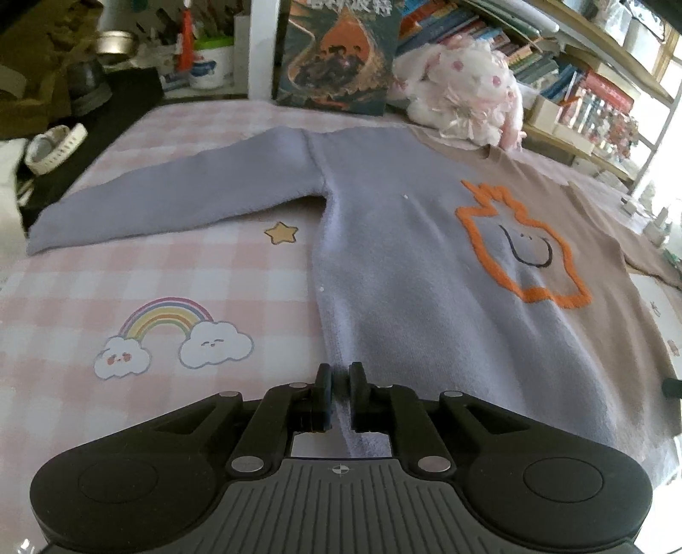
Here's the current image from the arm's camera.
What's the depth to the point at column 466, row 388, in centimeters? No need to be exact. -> Approx. 16 centimeters
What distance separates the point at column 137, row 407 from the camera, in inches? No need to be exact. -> Approx. 6 inches
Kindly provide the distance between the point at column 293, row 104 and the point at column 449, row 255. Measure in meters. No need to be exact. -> Approx. 0.35 meters
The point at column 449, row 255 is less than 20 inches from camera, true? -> Yes
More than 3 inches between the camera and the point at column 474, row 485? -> No
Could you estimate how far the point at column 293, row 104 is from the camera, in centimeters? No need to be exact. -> Approx. 42 centimeters
